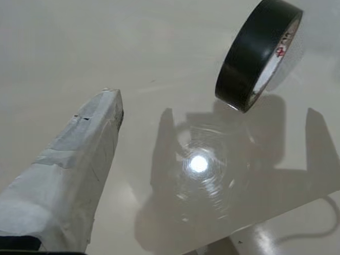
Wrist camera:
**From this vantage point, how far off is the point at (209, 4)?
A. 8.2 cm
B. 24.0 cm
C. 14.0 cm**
B

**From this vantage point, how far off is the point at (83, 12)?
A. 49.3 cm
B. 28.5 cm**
B

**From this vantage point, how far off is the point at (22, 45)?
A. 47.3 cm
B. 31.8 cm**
B

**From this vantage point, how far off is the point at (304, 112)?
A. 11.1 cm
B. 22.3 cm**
B

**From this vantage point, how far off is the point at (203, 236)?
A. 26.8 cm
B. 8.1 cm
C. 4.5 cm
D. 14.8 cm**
A

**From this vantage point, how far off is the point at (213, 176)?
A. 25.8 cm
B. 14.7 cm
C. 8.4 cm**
A

